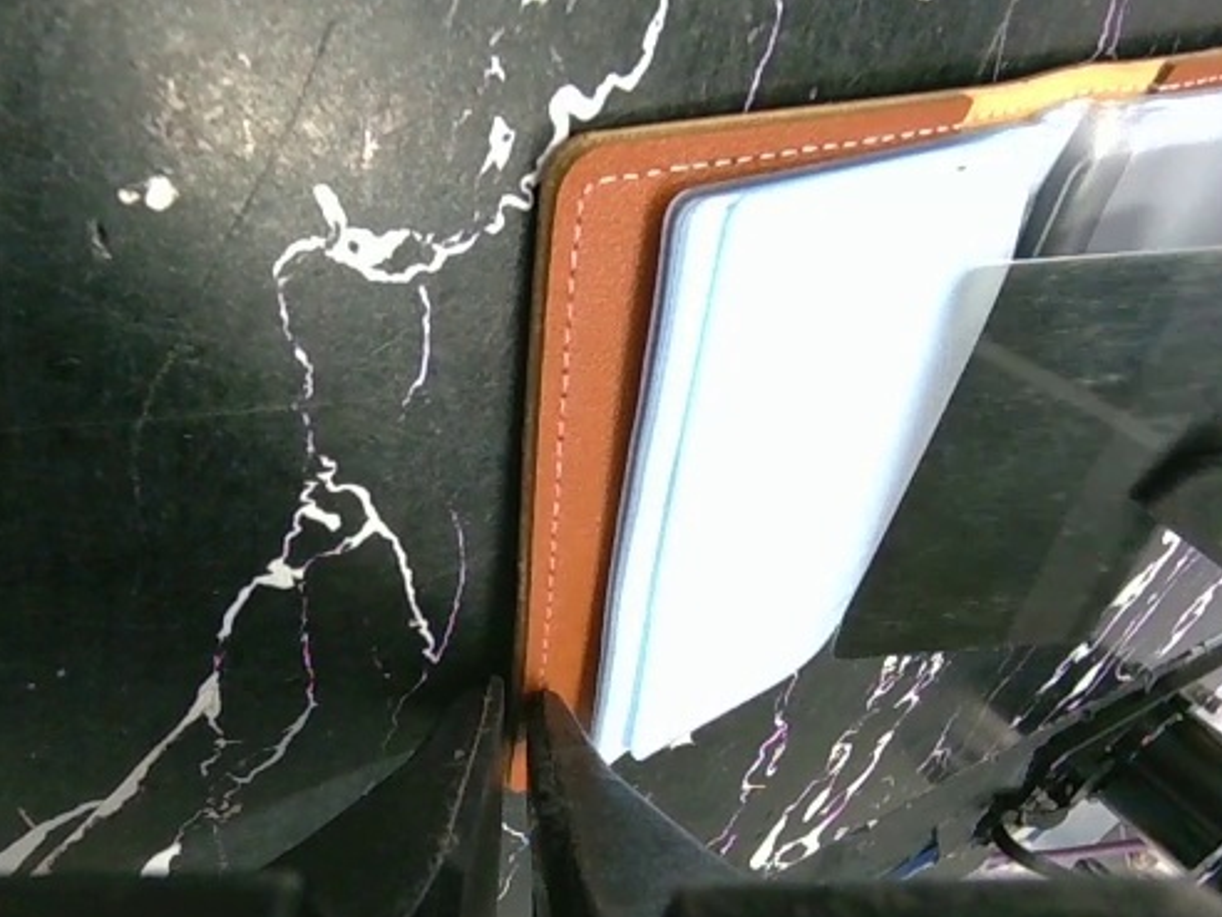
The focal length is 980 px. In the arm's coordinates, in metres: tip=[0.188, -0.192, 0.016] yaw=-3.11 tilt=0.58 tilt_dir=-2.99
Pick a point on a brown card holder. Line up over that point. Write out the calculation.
Brown card holder: pixel (609, 185)
Spot straight below the gripper: (502, 690)
Error right in the image ≈ 0.011 m
Error up in the image ≈ 0.078 m
Image right, in the arm's axes = (cos(yaw), sin(yaw)) = (cos(-3.11), sin(-3.11)) = (-1.000, -0.032)
Image up, in the arm's axes = (-sin(yaw), cos(yaw)) = (0.032, -1.000)
Move = error right · image right + error up · image up = 0.011 · (-1.000, -0.032) + 0.078 · (0.032, -1.000) = (-0.009, -0.078) m
Target = tip + move = (0.188, -0.192) + (-0.009, -0.078) = (0.179, -0.270) m
Length of the move = √((-0.009)² + (-0.078)²) = 0.079 m
Lined up already (within 0.02 m)? 0.079 ≥ 0.02, so no
